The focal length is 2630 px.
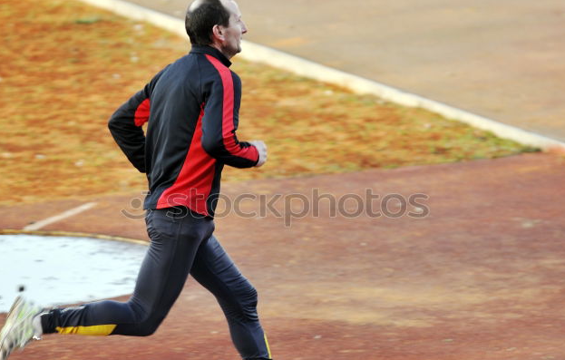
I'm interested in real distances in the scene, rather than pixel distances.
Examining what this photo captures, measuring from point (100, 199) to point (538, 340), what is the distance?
5.99 m

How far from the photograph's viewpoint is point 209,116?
37.3 feet

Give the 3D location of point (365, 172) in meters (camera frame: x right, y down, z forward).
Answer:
(0.67, -0.06, 21.43)

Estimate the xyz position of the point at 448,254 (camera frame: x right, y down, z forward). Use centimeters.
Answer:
(113, 51, 1791)

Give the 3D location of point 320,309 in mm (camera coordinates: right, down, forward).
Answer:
(231, 787, 15939)

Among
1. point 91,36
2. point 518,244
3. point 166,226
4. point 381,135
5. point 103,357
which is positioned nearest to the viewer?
point 166,226

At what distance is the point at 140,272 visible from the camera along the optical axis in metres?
12.0

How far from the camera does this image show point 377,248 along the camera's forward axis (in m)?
18.2

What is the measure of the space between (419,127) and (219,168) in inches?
464

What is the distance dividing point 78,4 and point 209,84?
20.0m

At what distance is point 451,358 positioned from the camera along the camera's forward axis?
14.4 metres

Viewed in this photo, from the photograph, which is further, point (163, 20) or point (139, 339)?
point (163, 20)

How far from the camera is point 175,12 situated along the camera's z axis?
30144 millimetres

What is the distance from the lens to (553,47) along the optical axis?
27.7 meters

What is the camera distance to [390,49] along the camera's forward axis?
91.2 ft

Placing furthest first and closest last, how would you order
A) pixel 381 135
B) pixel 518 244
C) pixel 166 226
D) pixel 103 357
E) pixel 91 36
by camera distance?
pixel 91 36, pixel 381 135, pixel 518 244, pixel 103 357, pixel 166 226

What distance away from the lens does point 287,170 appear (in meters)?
21.6

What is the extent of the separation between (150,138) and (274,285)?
498cm

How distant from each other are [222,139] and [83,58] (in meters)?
16.7

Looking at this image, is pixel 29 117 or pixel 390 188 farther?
pixel 29 117

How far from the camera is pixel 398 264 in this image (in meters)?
17.6

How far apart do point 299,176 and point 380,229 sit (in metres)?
2.49
